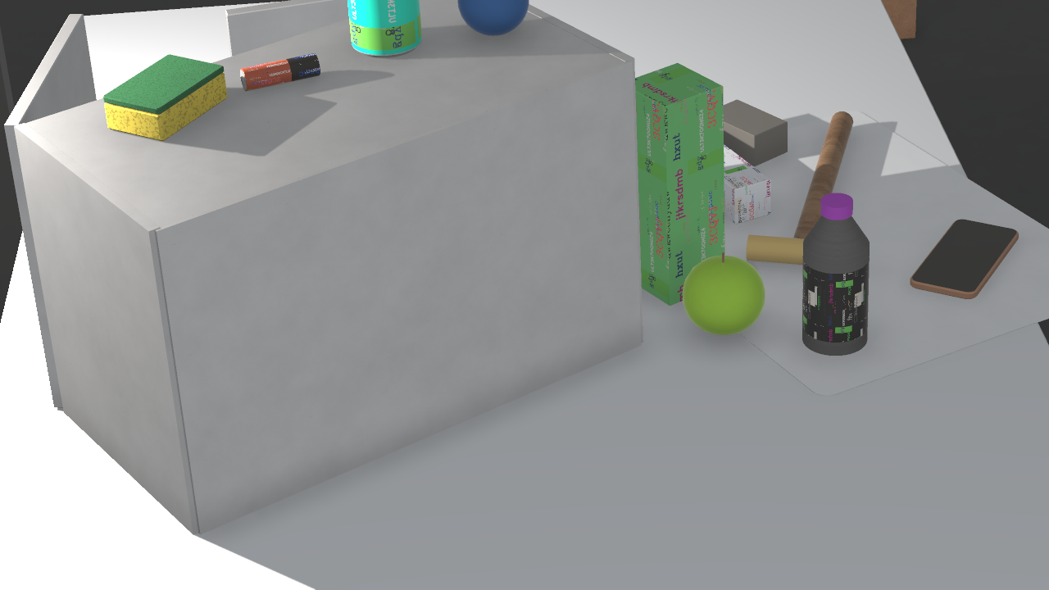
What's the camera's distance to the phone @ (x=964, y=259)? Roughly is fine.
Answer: 2.4 m.
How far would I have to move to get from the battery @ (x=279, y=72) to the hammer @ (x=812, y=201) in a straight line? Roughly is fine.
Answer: 0.6 m.
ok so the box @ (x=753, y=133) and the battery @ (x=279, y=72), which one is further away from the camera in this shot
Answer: The box.
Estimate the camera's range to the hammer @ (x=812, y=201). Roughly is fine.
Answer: 2.5 m.
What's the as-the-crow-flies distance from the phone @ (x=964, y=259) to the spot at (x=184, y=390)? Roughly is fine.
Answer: 0.8 m.
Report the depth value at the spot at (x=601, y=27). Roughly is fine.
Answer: 3.0 m.
